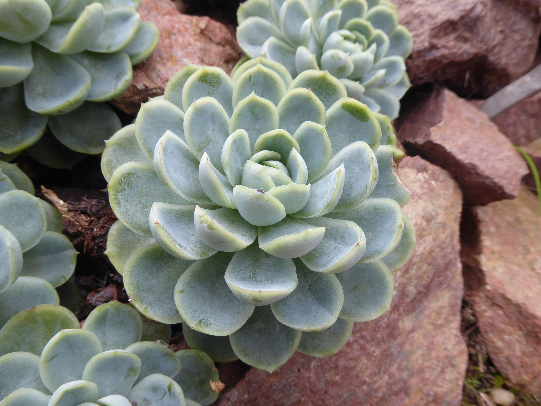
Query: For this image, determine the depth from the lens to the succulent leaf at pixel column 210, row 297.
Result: Roughly 0.160 metres.
